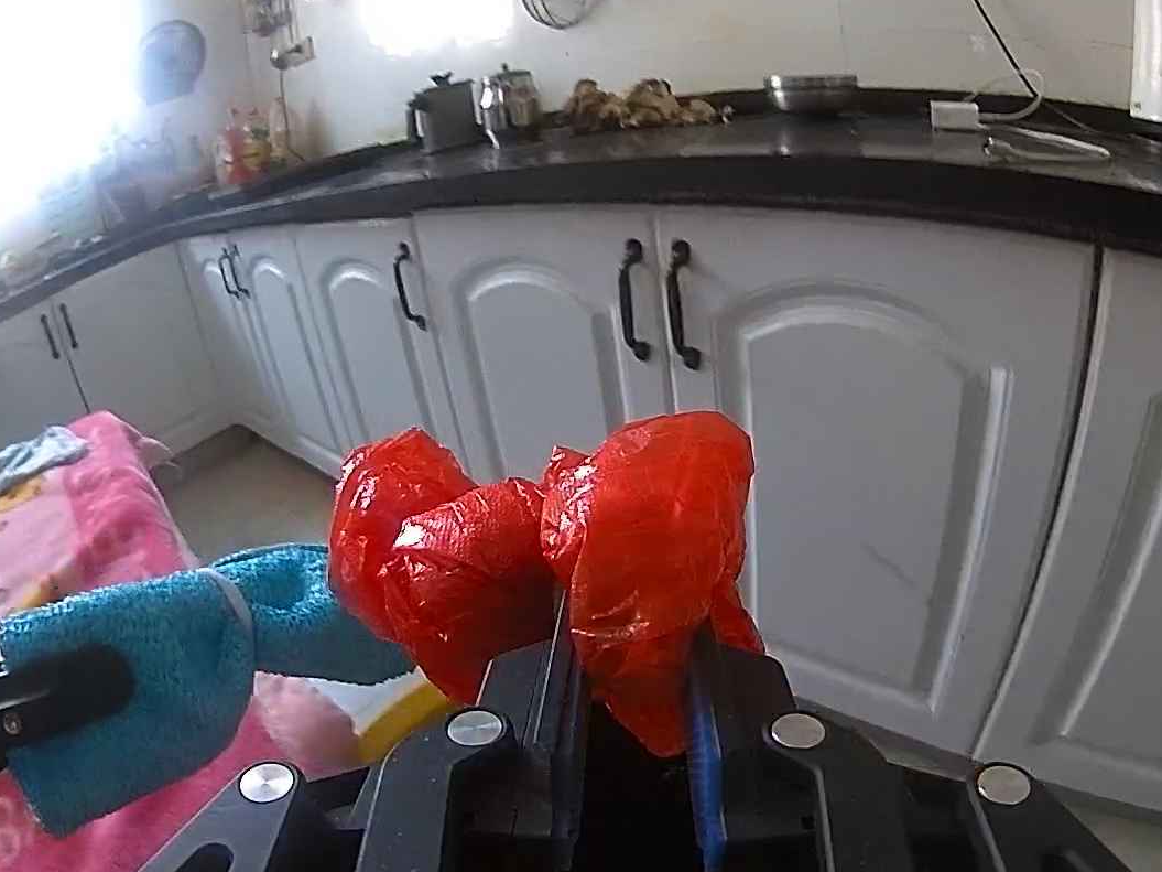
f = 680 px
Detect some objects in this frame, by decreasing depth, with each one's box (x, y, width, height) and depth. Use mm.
1. metal pot: [408, 73, 72, 80], 1326 mm
2. metal pot: [476, 64, 68, 82], 1059 mm
3. metal bowl: [765, 75, 94, 42], 850 mm

